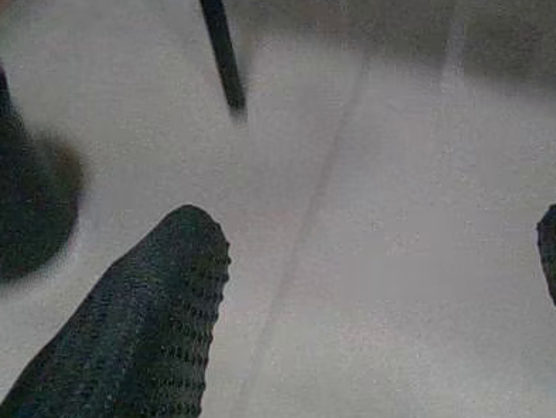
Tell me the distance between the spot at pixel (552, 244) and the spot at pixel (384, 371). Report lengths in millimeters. Best guess: 694 mm.
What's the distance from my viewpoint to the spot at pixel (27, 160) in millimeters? Somewhere near 858 mm.
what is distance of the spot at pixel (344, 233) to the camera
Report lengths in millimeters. The camera is 862 mm from the spot at pixel (344, 233).
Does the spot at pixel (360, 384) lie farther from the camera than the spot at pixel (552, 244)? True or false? true
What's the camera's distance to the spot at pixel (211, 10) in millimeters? Depth: 811 mm.
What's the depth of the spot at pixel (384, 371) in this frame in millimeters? It's about 752 mm away.
